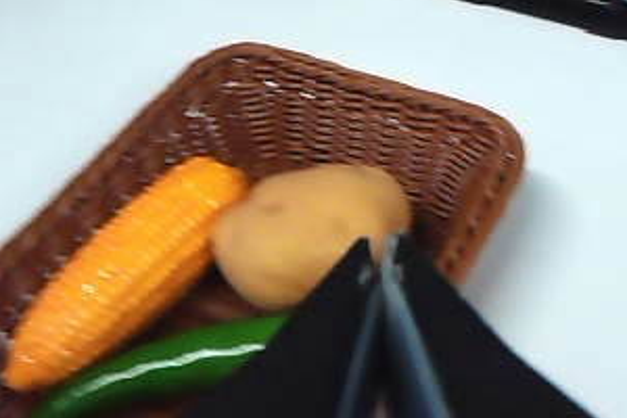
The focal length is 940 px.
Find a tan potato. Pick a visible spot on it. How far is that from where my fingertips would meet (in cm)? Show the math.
Where the fingertips would meet: pixel (389, 307), depth ≈ 12.3 cm
Tan potato: pixel (297, 220), depth ≈ 40.7 cm
Ahead = object depth − fingertip depth = 40.7 − 12.3 = 28.4 cm
Right of the fingertips ≈ -3.8 cm
Down from the fingertips ≈ 3.1 cm
Total distance = √(ahead² + right² + down²) = √(28.4² + (-3.8)² + 3.1²) = 28.8 cm
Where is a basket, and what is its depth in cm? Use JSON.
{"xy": [266, 109], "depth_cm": 51.5}
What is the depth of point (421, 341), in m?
0.097
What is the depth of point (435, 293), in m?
0.110
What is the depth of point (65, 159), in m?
0.547
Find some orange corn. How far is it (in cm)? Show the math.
Location: (145, 260)
Opposite edges: (17, 387), (235, 168)
Span in pixels = √((235 − 17)² + (387 − 168)²) = 309 px
Real span ≈ 13.1 cm
Depth = focal length × real span / span in pixels = 940 × 13.1 / 309 = 39.9 cm
